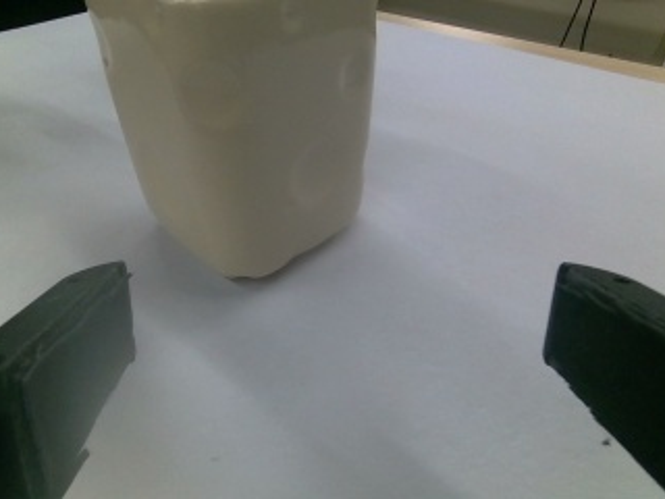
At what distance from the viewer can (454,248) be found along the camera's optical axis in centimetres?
20.6

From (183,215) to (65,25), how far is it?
43.2 centimetres

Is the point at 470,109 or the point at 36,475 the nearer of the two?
the point at 36,475

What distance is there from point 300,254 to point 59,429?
0.467 feet

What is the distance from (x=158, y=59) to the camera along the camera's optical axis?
0.404 ft

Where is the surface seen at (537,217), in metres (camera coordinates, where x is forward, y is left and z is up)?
(0.224, -0.097, 0.015)

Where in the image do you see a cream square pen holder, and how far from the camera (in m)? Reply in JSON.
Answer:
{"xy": [246, 115], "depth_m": 0.131}

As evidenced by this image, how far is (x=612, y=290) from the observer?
0.268 feet

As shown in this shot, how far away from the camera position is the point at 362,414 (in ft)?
0.476

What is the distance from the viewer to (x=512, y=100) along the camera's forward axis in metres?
0.321

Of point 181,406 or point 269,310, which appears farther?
point 269,310

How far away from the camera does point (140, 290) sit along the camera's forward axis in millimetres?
181

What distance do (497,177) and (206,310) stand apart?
0.168 metres

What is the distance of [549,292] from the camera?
0.188m

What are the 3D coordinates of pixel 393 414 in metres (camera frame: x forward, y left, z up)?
(0.146, -0.019, -0.053)

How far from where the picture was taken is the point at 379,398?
0.492ft

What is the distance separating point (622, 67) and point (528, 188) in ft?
0.892

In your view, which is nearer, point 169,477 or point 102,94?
point 169,477
